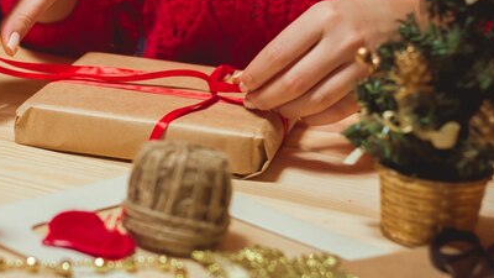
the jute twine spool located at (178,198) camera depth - 846 mm
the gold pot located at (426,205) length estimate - 65 mm
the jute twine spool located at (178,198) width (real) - 69 mm
